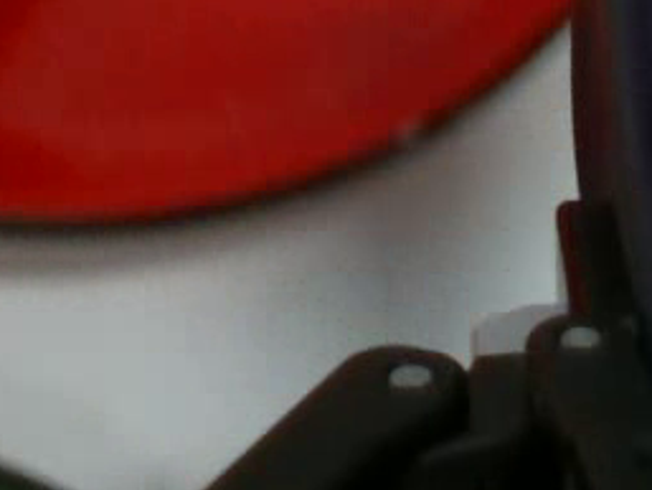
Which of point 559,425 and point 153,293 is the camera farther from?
Point 153,293.
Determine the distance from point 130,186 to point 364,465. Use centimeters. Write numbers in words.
Eighteen centimetres.
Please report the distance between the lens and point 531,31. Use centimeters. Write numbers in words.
Thirty centimetres.
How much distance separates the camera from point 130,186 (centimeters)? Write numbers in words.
Thirty-one centimetres.
